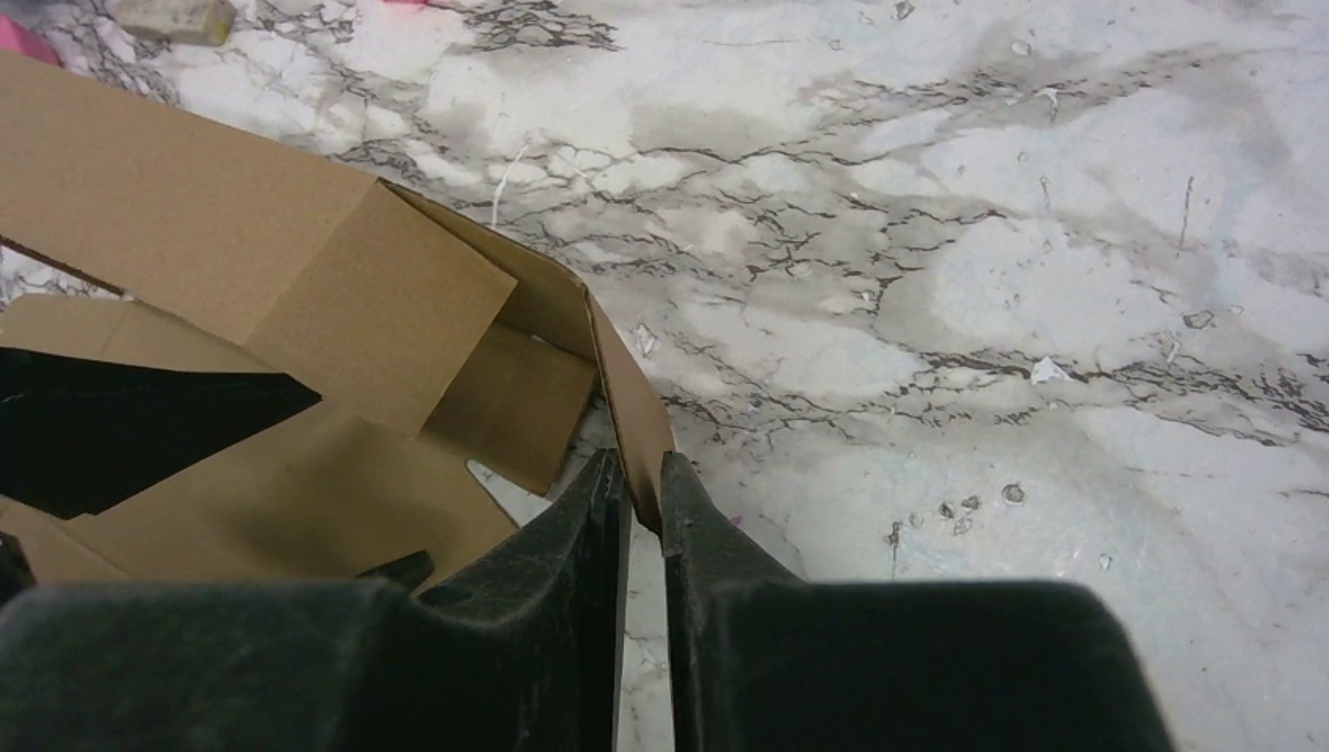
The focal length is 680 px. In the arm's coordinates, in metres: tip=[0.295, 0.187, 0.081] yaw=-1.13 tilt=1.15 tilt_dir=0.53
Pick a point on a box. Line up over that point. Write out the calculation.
Box: pixel (296, 270)
Going straight down, the gripper lands at: (700, 496)
Gap right in the picture ~ -0.067 m
Gap up in the picture ~ 0.039 m
Picture right, in the arm's axes = (cos(yaw), sin(yaw)) = (cos(-1.13), sin(-1.13)) = (0.427, -0.904)
Picture up, in the arm's axes = (-sin(yaw), cos(yaw)) = (0.904, 0.427)
Move = gap right * picture right + gap up * picture up = -0.067 * (0.427, -0.904) + 0.039 * (0.904, 0.427) = (0.007, 0.077) m
Goal = tip + move = (0.295, 0.187) + (0.007, 0.077) = (0.302, 0.264) m
Length of the move = sqrt(0.007**2 + 0.077**2) = 0.077 m
Lined up to begin with (within 0.02 m)? 0.077 >= 0.02, so no
